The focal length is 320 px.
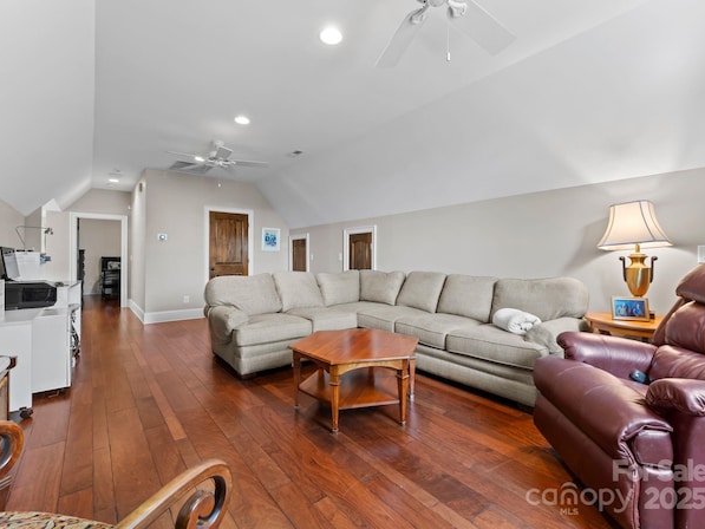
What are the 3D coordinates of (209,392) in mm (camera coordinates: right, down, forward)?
(-1200, 1077, 2733)

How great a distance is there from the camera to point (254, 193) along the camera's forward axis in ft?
22.1

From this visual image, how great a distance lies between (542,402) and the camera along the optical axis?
1.85 m

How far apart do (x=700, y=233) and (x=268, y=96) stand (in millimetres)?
3769

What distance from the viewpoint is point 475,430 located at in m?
2.11

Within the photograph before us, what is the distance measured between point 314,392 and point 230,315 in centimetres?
122

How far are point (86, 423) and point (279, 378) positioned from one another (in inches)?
55.6

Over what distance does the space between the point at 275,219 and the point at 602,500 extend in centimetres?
659

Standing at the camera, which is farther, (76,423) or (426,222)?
(426,222)

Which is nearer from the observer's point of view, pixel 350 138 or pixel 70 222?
pixel 350 138

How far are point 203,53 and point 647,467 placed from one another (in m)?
3.52

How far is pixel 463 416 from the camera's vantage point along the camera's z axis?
7.55 ft

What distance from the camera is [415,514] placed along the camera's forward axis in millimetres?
1415

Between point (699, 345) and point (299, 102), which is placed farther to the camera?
point (299, 102)

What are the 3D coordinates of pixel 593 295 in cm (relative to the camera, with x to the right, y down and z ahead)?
(223, 29, 296)

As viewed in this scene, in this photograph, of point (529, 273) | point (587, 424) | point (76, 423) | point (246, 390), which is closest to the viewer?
point (587, 424)

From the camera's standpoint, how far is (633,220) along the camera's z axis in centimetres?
246

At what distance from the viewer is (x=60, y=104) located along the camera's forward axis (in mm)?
2699

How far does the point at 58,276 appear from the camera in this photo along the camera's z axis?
6.57 m

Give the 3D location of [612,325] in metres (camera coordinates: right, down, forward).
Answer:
(1.87, 0.44, 2.31)

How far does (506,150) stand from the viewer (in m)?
3.22

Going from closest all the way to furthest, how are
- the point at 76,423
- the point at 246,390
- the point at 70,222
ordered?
the point at 76,423 → the point at 246,390 → the point at 70,222

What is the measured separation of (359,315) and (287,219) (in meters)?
3.84
